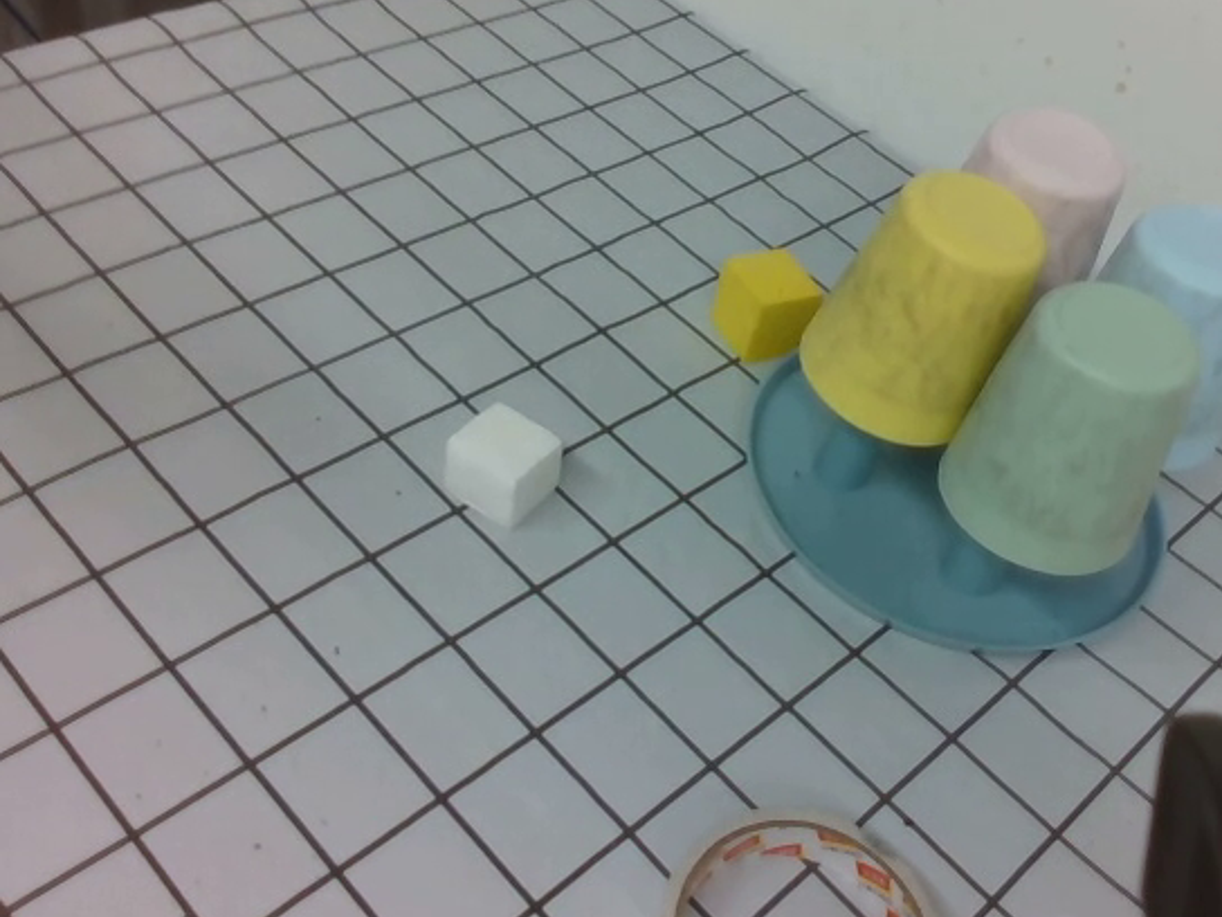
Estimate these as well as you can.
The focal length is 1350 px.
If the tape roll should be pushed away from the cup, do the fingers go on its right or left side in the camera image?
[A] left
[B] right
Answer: B
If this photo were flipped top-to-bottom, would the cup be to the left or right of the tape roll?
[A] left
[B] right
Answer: B
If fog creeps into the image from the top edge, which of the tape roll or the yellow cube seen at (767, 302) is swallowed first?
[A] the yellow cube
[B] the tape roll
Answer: A
